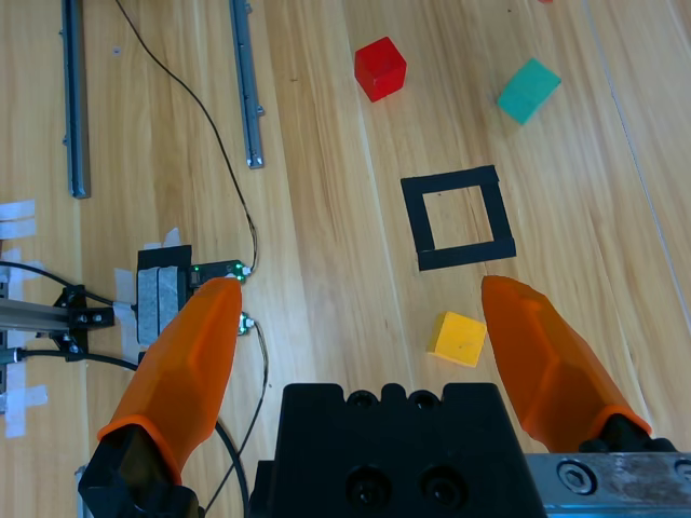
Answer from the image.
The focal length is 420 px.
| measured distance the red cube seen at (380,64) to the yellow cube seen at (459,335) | 28cm. |
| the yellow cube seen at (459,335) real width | 4cm. |
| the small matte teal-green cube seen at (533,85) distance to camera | 43cm. |
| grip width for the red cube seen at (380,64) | 5cm. |
